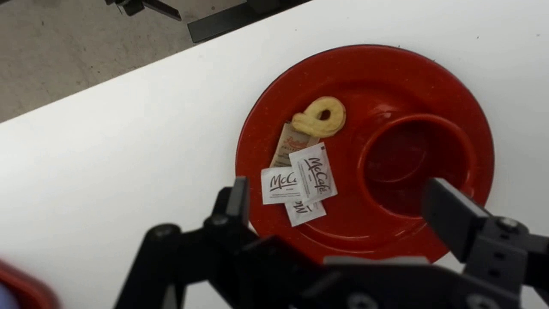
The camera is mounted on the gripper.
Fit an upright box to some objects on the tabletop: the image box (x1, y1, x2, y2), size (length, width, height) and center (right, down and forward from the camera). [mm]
red chip and dip plate: [236, 45, 494, 263], [245, 219, 90], [81, 11, 304] mm
red container: [353, 112, 477, 219], [89, 87, 89], [119, 2, 297] mm

